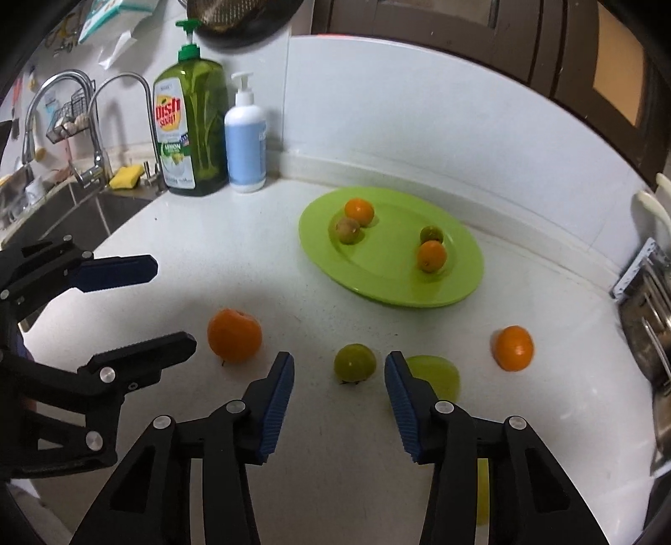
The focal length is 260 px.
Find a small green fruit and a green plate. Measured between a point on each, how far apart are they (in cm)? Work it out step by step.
Small green fruit: pixel (355, 363), depth ≈ 17.1 cm
Green plate: pixel (461, 256), depth ≈ 28.5 cm
Offset in the image plane ≈ 16.4 cm
Depth offset = 28.5 − 17.1 = 11.4 cm
Distance = √(offset in the image plane² + depth offset²) = √(16.4² + 11.4²) = 20.0 cm
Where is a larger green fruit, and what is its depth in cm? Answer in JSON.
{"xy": [436, 375], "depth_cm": 14.5}
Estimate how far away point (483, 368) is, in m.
0.200
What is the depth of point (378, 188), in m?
0.363
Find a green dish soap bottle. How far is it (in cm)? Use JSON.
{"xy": [191, 126], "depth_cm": 26.2}
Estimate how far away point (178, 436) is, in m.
0.061
